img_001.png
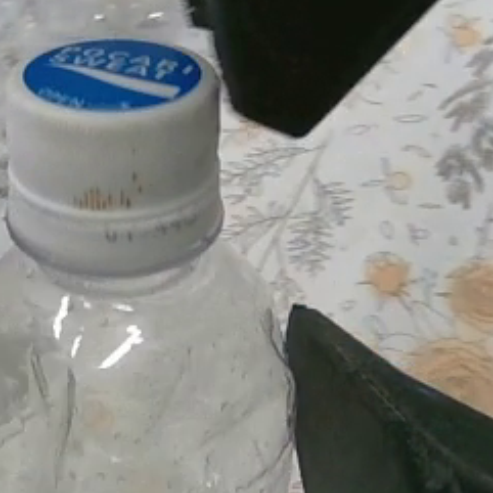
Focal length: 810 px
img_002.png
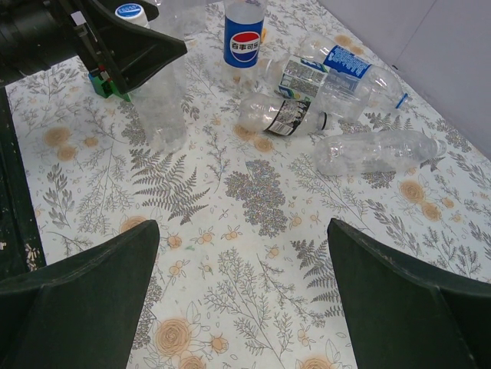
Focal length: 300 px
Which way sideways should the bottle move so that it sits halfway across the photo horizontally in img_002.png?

Left

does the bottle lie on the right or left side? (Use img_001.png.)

Left

